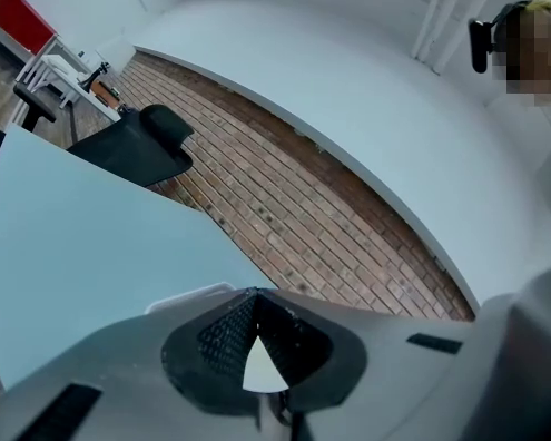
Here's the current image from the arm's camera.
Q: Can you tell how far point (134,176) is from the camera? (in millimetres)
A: 584 millimeters.
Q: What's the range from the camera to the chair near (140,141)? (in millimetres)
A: 642 millimeters or so.
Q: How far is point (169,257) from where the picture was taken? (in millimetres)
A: It's 287 millimeters away.
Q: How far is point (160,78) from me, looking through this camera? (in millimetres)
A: Around 1078 millimeters.
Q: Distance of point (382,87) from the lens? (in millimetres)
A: 801 millimeters.
